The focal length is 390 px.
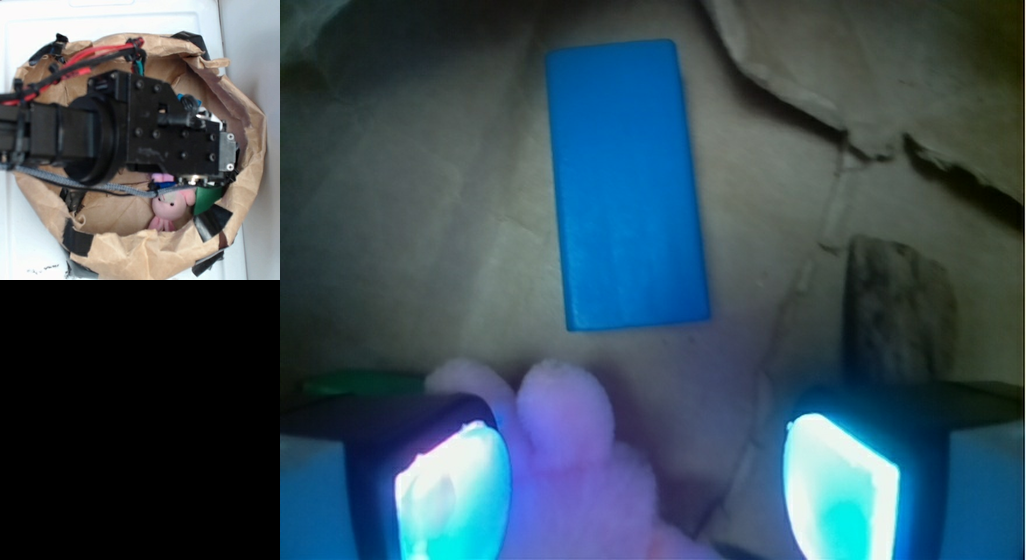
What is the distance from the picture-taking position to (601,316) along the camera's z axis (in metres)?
0.077

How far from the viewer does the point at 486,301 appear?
0.089 m

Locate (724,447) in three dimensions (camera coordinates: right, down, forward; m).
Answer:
(0.021, 0.037, 0.087)

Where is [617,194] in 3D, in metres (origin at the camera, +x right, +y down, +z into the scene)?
(-0.003, -0.019, 0.079)

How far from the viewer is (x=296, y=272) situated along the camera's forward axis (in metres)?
0.069

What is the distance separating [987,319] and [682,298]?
7.9 cm

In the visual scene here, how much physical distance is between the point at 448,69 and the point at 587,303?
6.0 centimetres

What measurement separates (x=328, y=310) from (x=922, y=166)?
0.140m

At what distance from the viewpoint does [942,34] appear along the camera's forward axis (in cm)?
9.2

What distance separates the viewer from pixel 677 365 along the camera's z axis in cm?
9.0

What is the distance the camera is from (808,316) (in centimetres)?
8.9

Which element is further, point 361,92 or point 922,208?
point 922,208

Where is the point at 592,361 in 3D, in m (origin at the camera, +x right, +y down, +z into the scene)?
(-0.010, 0.018, 0.090)

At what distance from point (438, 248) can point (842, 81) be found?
103 mm

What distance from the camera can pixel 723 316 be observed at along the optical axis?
0.296 feet

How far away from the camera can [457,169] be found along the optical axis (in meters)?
0.086

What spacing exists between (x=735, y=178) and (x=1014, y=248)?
75mm

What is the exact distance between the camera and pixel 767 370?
0.089 m

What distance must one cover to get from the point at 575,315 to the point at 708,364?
0.111 feet

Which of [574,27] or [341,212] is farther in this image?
[574,27]

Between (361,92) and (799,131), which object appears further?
(799,131)
